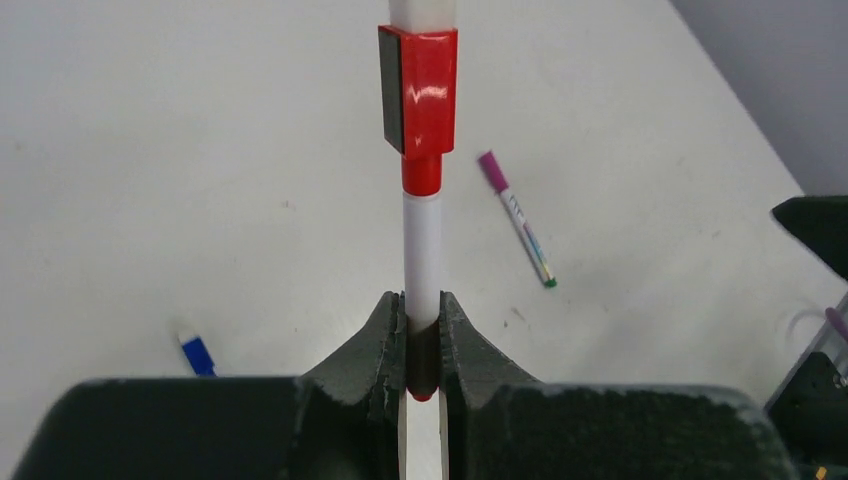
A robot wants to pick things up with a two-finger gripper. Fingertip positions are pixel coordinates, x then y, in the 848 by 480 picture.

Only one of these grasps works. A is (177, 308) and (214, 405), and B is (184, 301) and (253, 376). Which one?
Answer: A

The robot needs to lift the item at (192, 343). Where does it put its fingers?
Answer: [[172, 368], [224, 342]]

